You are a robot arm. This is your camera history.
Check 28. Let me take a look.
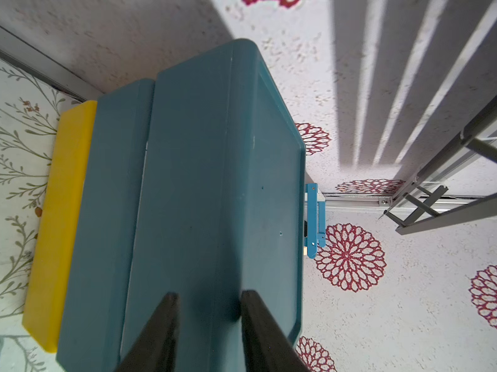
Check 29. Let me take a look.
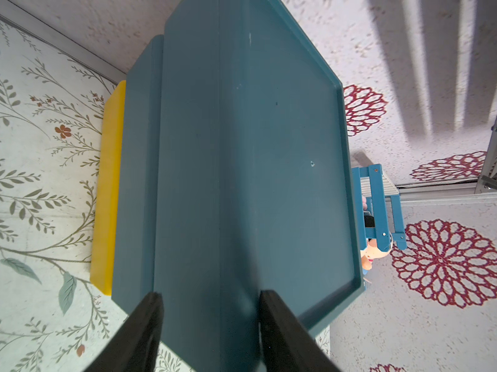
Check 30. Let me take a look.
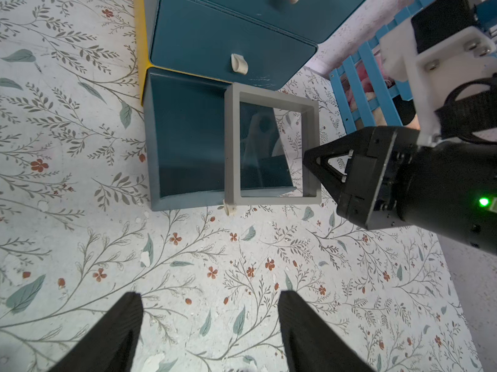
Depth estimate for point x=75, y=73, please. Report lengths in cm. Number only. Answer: 23.4
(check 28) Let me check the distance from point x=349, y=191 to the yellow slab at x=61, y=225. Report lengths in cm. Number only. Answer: 77.9
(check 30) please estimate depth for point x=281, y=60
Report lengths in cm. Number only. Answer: 25.7
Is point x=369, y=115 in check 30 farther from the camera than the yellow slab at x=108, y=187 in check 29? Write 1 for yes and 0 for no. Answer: 1
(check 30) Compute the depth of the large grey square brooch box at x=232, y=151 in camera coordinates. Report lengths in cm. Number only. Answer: 19.3
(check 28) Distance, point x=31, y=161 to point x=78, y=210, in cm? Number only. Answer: 8.8
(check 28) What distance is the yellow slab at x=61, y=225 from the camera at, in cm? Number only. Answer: 15.0
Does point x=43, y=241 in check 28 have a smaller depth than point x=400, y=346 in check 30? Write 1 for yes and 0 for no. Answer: 1
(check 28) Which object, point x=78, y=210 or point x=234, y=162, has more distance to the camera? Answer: point x=78, y=210
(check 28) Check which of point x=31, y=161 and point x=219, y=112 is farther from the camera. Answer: point x=31, y=161
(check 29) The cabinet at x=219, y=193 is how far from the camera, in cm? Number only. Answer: 9.3
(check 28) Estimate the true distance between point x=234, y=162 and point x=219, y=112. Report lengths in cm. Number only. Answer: 2.6
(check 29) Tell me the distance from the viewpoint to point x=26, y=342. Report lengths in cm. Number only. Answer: 16.7
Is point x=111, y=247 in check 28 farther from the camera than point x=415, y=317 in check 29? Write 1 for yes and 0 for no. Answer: 0
